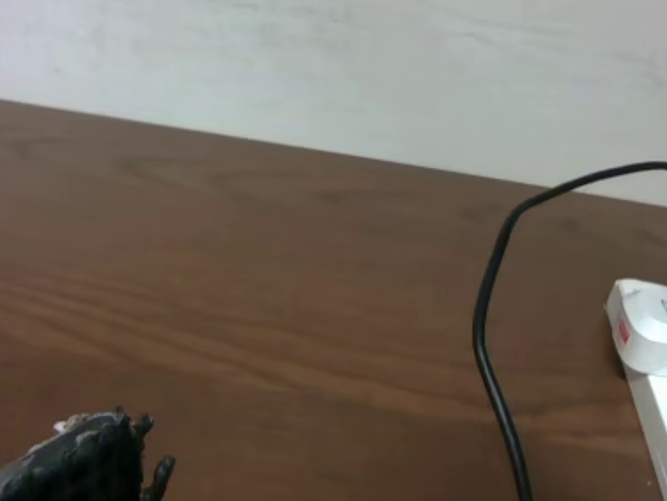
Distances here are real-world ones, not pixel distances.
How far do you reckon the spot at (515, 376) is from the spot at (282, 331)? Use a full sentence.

Measured in 3D, the distance from the spot at (515, 376) to the spot at (282, 331) is 5.8 in.

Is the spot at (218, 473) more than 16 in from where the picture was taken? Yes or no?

No

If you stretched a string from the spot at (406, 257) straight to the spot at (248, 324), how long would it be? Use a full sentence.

The spot at (406, 257) and the spot at (248, 324) are 5.5 in apart.

